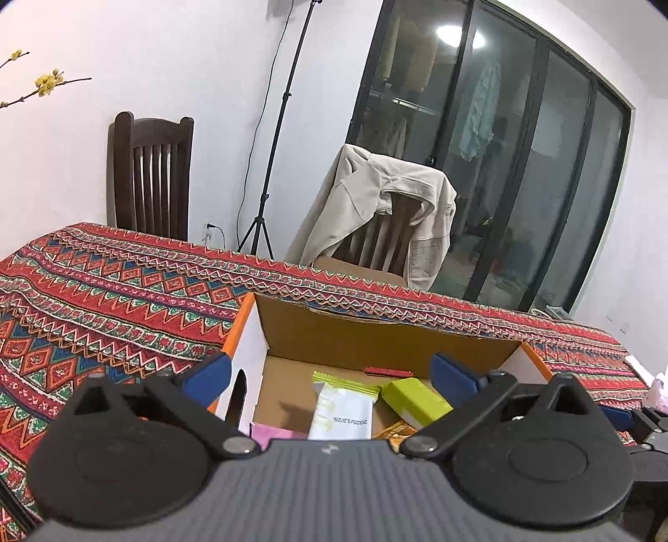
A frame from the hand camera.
Input: Given the red patterned tablecloth located at (117, 292) and the spot at pixel (553, 187), return the one farther from the camera.
Output: spot at pixel (553, 187)
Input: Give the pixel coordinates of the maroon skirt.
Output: not in frame
Input: Tell me whether the green packet located at (416, 400) is closer to the camera than the spot at pixel (518, 277).
Output: yes
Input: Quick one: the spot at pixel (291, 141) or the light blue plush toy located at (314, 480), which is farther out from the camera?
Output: not in the image
